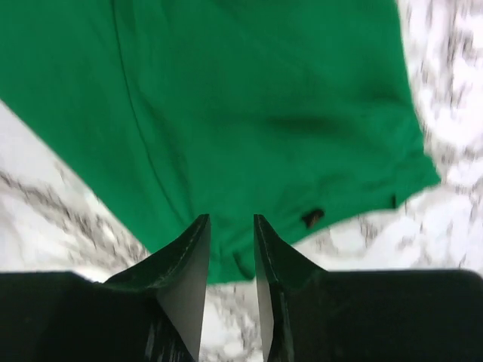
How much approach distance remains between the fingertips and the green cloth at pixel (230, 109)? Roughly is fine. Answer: Around 7 centimeters
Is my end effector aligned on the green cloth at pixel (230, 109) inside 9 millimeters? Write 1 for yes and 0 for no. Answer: 0
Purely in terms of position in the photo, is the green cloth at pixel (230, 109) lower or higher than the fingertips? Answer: Higher
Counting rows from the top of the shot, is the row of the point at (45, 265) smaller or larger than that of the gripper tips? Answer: Larger
